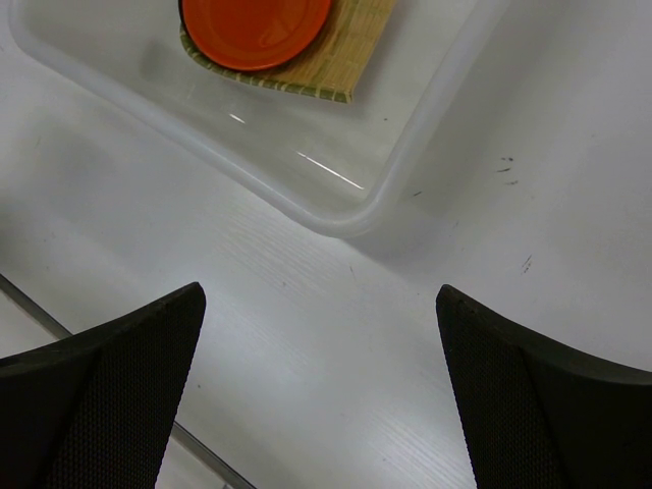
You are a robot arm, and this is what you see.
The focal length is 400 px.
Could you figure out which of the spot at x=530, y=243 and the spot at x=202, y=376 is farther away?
spot at x=202, y=376
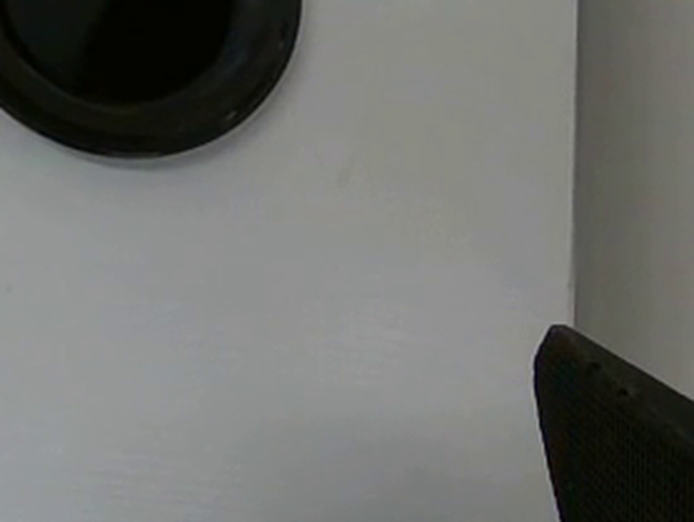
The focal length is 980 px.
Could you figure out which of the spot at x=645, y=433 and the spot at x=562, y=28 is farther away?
spot at x=562, y=28
